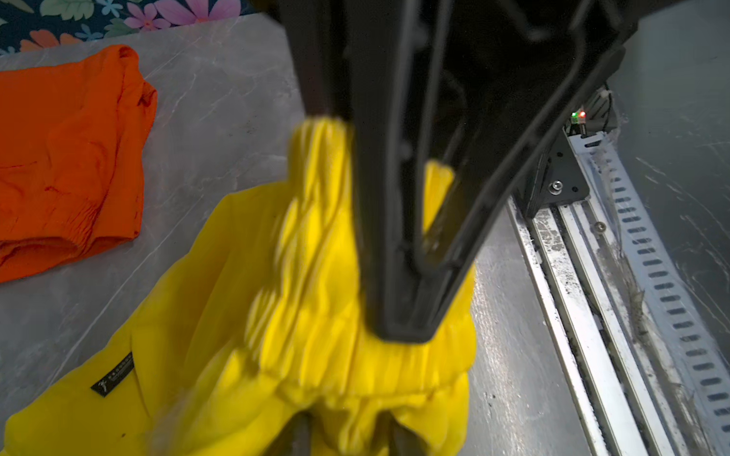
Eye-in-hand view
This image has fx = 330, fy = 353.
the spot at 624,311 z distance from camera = 12 in
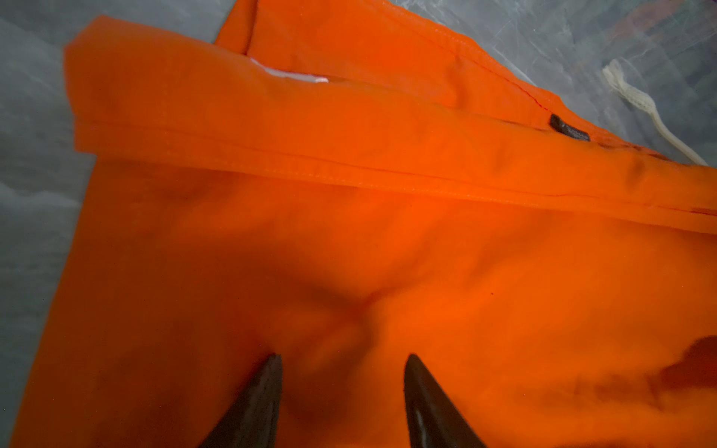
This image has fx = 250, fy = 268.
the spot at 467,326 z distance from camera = 5 in
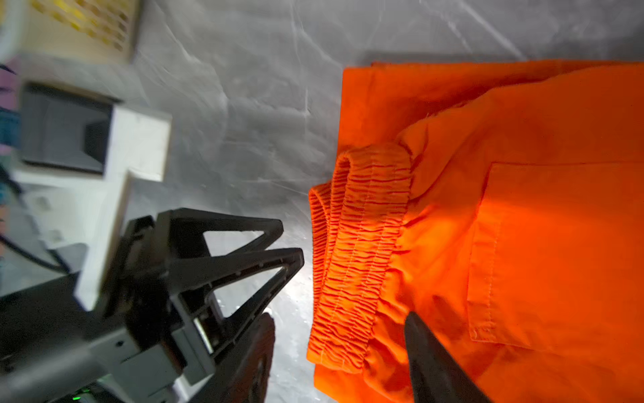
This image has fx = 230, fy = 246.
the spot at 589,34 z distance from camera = 7 in
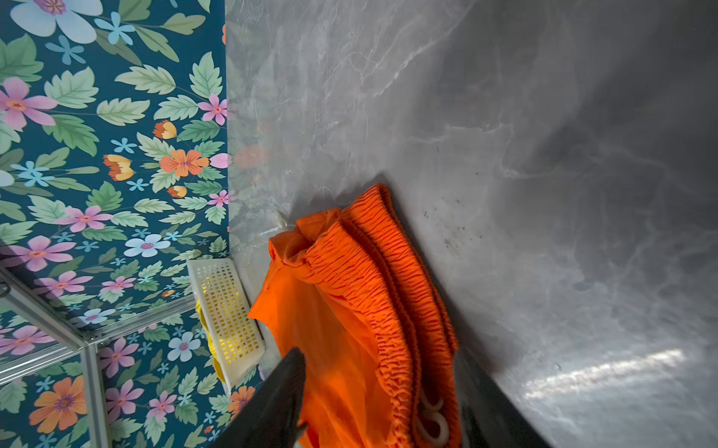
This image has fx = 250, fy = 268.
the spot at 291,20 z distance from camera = 9 in
